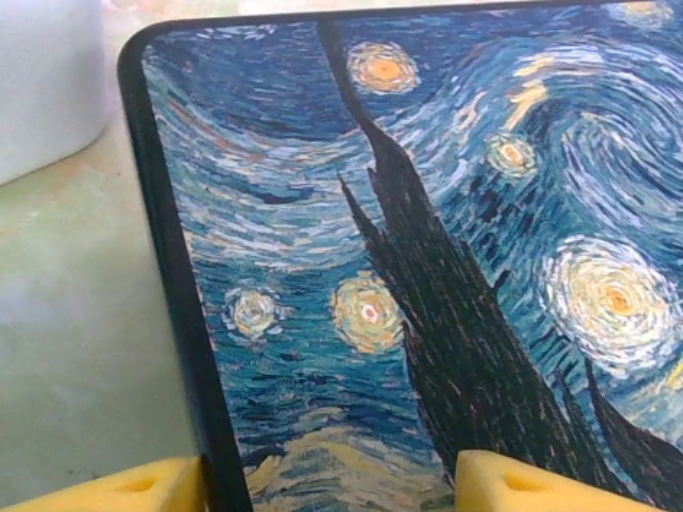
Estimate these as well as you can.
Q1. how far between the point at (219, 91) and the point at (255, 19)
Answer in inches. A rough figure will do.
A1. 1 inch

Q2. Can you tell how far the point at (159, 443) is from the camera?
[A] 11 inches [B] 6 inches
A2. B

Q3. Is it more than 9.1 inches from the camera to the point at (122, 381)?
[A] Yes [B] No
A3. B

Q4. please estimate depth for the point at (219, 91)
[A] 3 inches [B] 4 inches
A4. B

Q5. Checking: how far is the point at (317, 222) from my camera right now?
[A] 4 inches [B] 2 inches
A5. A

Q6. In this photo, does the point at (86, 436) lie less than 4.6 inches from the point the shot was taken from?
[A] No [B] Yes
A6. A

